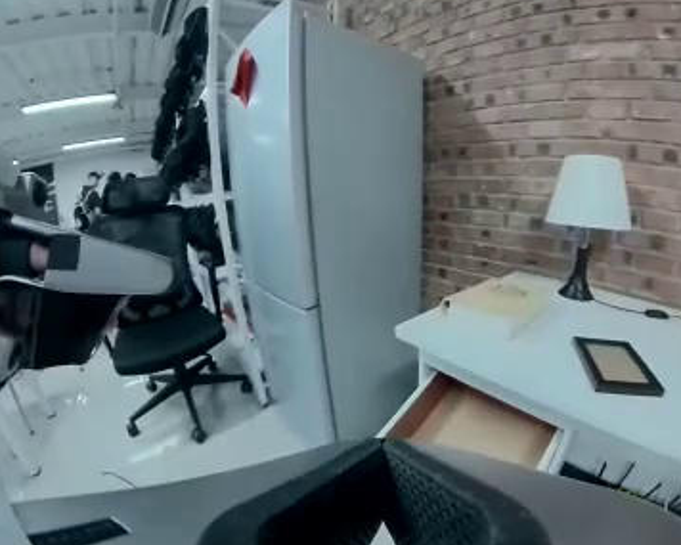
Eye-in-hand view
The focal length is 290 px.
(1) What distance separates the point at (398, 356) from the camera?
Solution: ~117.2 cm
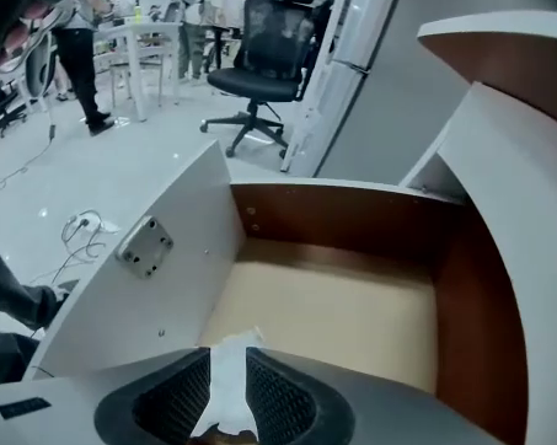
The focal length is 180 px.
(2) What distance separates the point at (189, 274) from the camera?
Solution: ~16.3 cm
